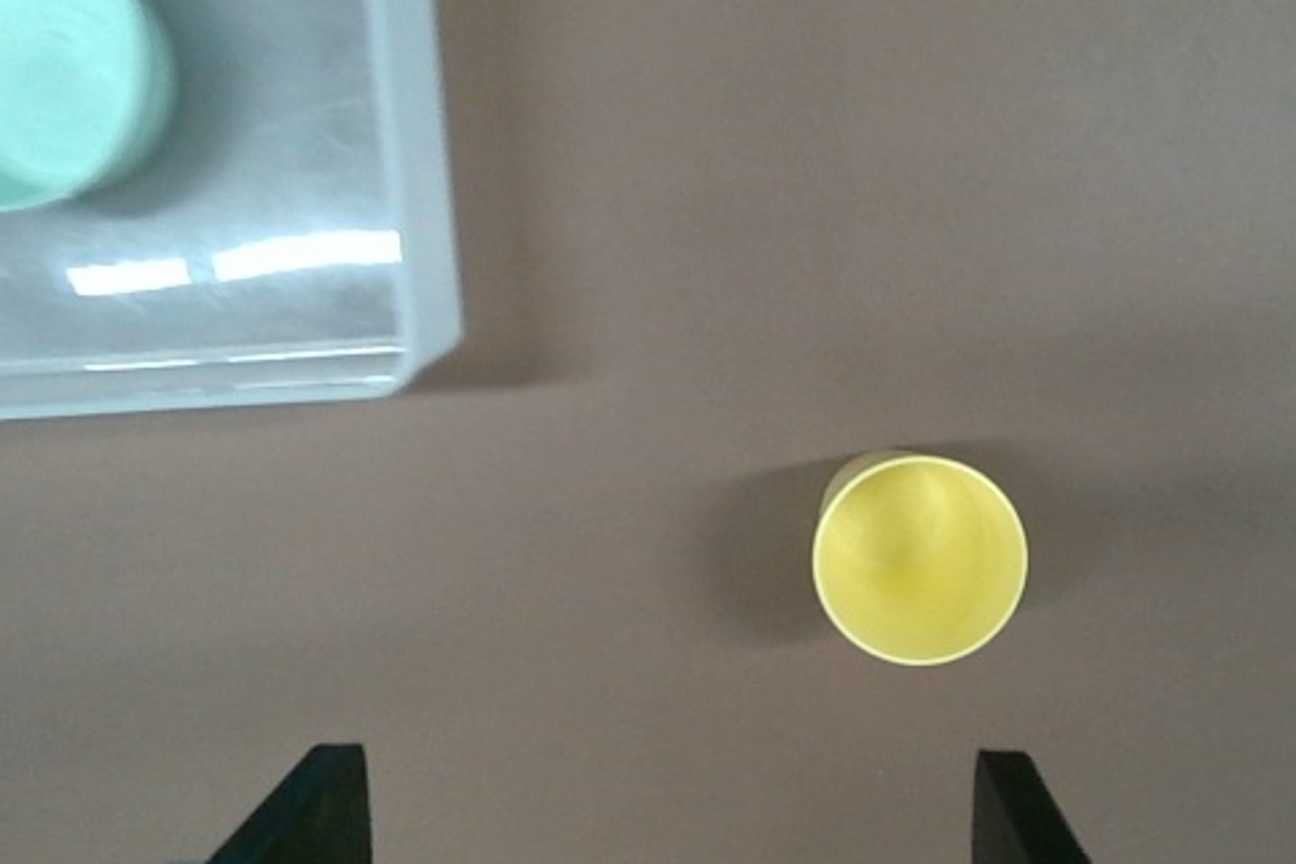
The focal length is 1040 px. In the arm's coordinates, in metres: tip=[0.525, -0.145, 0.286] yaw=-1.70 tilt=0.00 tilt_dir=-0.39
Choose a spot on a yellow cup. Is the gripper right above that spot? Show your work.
Yellow cup: pixel (921, 556)
Going straight down, the gripper lands at: (712, 507)
Error right in the picture ≈ 0.089 m
Error up in the picture ≈ -0.022 m
Picture right, in the arm's axes = (cos(yaw), sin(yaw)) = (cos(-1.70), sin(-1.70)) = (-0.129, -0.992)
Picture up, in the arm's axes = (-sin(yaw), cos(yaw)) = (0.992, -0.129)
Move = error right × picture right + error up × picture up = 0.089 × (-0.129, -0.992) + (-0.022) × (0.992, -0.129) = (-0.033, -0.085) m
New position = tip + move = (0.525, -0.145) + (-0.033, -0.085) = (0.492, -0.230) m
Length of the move = √((-0.033)² + (-0.085)²) = 0.091 m
Lined up (within 0.02 m)? 0.091 ≥ 0.02, so no
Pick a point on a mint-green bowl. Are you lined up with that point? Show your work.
Mint-green bowl: pixel (20, 60)
Going straight down, the gripper lands at: (712, 507)
Error right in the picture ≈ -0.282 m
Error up in the picture ≈ 0.191 m
Picture right, in the arm's axes = (cos(yaw), sin(yaw)) = (cos(-1.70), sin(-1.70)) = (-0.129, -0.992)
Picture up, in the arm's axes = (-sin(yaw), cos(yaw)) = (0.992, -0.129)
Move = error right × picture right + error up × picture up = -0.282 × (-0.129, -0.992) + 0.191 × (0.992, -0.129) = (0.226, 0.255) m
New position = tip + move = (0.525, -0.145) + (0.226, 0.255) = (0.751, 0.110) m
Length of the move = √(0.226² + 0.255²) = 0.341 m
Lined up (within 0.02 m)? 0.341 ≥ 0.02, so no
